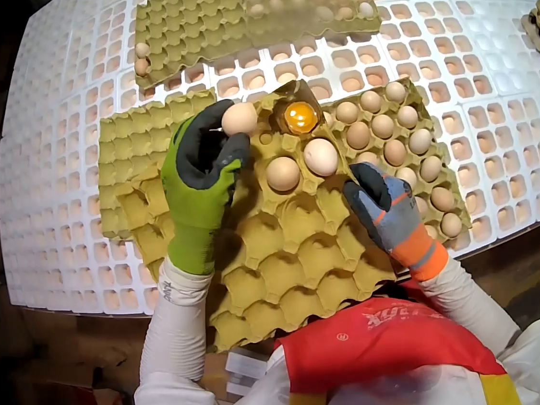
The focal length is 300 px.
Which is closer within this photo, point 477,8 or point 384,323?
point 384,323

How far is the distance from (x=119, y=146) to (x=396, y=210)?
1.820 feet

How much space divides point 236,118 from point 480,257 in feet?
5.75

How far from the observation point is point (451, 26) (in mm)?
539

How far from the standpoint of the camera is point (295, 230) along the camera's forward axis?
1.113 feet

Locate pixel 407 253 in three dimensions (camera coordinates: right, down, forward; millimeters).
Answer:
(145, 57, 286)

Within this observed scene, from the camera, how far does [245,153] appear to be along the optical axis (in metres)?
0.26

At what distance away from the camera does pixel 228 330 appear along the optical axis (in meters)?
0.38

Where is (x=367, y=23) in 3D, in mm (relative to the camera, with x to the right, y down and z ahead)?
(213, -384, 527)

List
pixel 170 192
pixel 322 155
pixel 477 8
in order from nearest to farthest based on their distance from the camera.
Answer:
pixel 170 192 < pixel 322 155 < pixel 477 8

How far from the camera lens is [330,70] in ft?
1.81

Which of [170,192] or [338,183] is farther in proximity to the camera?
[338,183]

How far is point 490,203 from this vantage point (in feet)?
1.58

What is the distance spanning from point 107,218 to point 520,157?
0.92 meters

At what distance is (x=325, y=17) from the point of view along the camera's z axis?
21.02 inches

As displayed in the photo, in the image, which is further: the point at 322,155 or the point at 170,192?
the point at 322,155

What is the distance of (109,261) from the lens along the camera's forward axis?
605mm

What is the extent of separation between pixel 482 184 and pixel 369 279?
0.36 m

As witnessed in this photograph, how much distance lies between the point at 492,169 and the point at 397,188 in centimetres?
42.5

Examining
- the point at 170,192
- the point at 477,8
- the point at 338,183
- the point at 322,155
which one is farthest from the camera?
the point at 477,8

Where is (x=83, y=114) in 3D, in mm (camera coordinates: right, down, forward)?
(-504, -221, 648)

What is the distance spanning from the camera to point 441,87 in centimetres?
54.2

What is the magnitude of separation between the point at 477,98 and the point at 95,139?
36.22 inches
